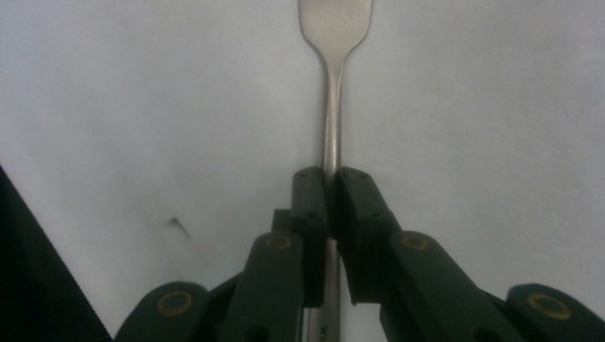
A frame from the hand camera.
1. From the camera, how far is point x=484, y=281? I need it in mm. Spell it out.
One hundred sixteen millimetres.
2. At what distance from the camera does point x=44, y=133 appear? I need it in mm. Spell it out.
One hundred eight millimetres.
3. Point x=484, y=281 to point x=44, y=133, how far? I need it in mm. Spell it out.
One hundred sixty-nine millimetres.
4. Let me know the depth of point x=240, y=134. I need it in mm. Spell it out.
One hundred eight millimetres.
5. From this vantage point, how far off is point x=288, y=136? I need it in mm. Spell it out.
One hundred eight millimetres.
